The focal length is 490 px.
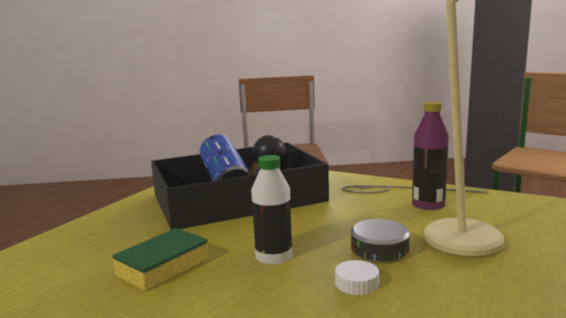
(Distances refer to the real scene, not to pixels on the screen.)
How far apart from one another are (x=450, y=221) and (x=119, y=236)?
54.1cm

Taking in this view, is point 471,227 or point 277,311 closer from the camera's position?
point 277,311

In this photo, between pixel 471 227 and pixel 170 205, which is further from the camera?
pixel 170 205

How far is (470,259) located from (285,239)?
0.262m

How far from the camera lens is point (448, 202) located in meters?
0.901

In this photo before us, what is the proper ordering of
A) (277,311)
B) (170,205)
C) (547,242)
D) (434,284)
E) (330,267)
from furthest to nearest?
(170,205) → (547,242) → (330,267) → (434,284) → (277,311)

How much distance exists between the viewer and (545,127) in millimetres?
2457

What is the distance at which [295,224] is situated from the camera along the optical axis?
82.9cm

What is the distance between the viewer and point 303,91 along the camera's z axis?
107.48 inches

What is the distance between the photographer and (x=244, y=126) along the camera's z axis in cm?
274.5

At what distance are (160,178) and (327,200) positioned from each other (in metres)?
0.312

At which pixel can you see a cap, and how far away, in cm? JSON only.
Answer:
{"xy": [357, 277], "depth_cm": 61.4}

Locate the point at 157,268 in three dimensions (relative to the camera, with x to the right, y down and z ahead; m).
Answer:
(-0.167, 0.146, 0.647)

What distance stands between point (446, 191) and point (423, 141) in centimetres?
17.0

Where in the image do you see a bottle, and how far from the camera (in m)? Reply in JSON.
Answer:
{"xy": [271, 212], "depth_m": 0.676}

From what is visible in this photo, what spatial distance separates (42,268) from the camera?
0.713 m

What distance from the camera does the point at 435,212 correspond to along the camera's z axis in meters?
0.854

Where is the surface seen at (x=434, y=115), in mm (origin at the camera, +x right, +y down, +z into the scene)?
(261, -76, 838)

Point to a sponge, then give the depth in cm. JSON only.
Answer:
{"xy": [160, 258], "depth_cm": 65.7}

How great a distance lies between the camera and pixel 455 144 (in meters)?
0.680
